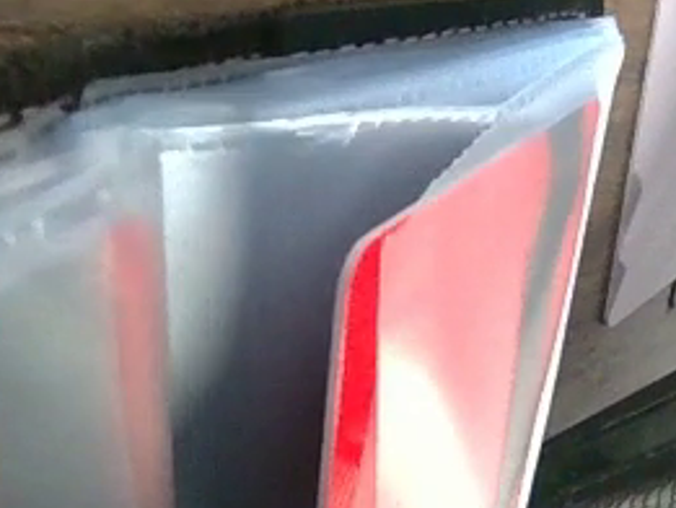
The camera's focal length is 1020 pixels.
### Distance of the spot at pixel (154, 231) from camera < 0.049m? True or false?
False.

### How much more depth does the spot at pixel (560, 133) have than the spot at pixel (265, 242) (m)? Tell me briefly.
0.025m behind.

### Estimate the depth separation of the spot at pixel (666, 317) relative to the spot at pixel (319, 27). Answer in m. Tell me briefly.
Roughly 0.105m.

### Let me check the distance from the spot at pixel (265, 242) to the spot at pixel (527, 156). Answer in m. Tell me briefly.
I get 0.029m.

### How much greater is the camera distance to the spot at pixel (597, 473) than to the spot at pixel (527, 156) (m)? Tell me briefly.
Approximately 0.051m.

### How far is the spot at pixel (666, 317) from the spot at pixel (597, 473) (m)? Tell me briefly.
They're about 0.062m apart.

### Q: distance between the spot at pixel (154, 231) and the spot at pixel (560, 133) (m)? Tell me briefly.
0.045m or so.

